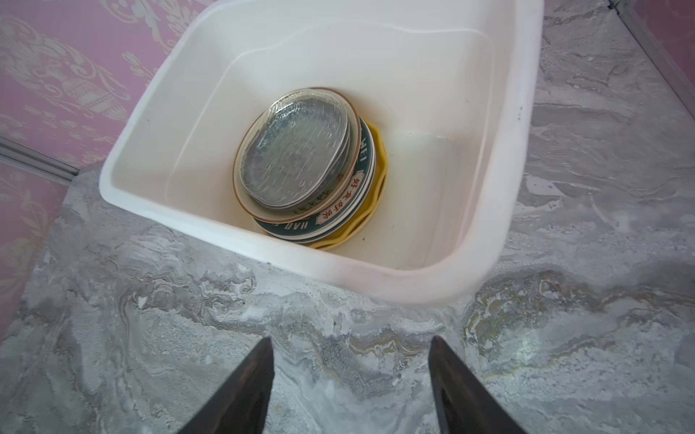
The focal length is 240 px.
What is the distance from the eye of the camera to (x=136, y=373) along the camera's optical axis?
1.163ft

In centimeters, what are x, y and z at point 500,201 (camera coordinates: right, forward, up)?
(6.4, 10.3, 0.4)

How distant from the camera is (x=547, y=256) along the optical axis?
0.241 metres

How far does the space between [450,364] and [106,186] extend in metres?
0.290

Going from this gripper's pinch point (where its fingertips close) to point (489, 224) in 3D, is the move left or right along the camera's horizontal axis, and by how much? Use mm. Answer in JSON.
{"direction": "right", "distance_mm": 58}

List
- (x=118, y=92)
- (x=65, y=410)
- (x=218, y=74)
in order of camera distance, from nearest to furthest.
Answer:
1. (x=218, y=74)
2. (x=65, y=410)
3. (x=118, y=92)

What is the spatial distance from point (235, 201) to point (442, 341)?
0.321 meters

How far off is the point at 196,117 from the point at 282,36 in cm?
13.3

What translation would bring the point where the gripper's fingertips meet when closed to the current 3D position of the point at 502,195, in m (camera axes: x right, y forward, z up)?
(0.065, 0.008, 0.058)

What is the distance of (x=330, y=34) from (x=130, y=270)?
0.493 m

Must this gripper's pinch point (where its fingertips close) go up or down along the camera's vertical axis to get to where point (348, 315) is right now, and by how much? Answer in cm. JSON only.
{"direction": "down", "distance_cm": 6.1}

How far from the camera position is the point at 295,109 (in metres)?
0.333

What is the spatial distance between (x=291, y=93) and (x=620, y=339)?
0.420 meters

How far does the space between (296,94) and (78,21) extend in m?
0.351

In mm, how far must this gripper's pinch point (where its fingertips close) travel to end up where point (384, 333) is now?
188

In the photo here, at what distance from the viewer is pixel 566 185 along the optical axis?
25.6 centimetres

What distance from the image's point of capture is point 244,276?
0.351m

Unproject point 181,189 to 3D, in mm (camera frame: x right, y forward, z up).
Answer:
(-191, 279, 25)

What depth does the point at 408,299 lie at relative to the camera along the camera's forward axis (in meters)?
0.103

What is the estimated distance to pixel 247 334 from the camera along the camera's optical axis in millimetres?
318

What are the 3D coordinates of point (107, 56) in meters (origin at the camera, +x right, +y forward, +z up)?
(-0.402, 0.406, 0.244)

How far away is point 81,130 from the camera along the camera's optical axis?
55.4 centimetres

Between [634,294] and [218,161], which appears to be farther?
[218,161]

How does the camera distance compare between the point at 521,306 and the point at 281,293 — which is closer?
the point at 521,306

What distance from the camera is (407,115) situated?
0.311 m

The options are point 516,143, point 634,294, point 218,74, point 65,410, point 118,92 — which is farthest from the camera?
point 118,92

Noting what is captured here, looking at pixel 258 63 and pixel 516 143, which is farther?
pixel 258 63
